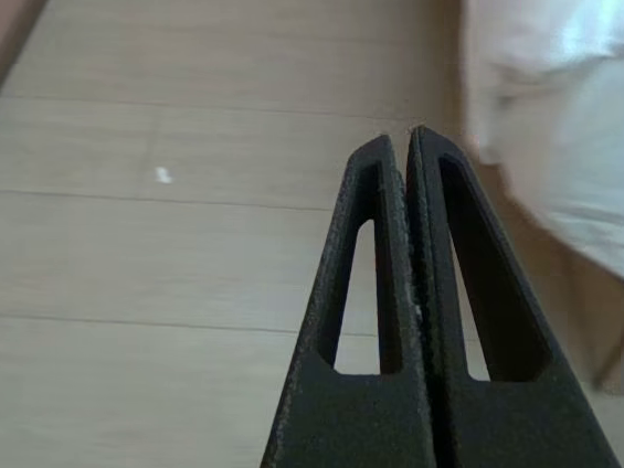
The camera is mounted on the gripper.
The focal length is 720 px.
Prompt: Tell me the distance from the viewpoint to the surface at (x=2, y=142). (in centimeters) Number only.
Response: 107.3

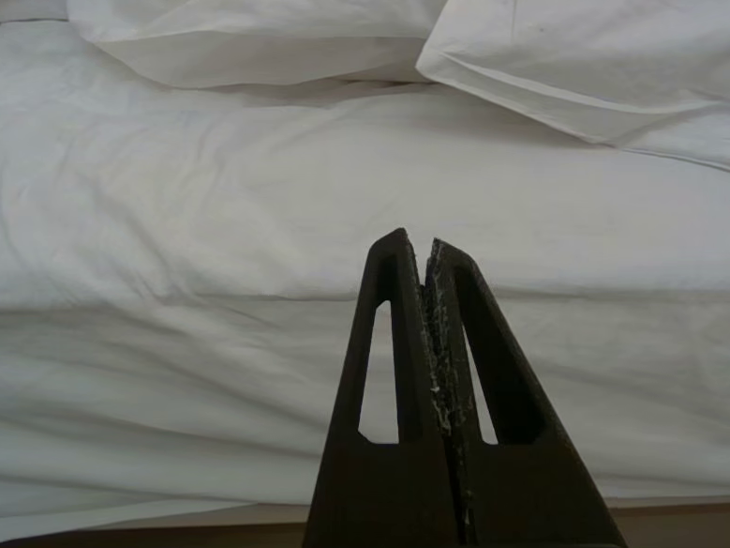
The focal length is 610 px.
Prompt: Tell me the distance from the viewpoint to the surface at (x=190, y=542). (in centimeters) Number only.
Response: 78.0

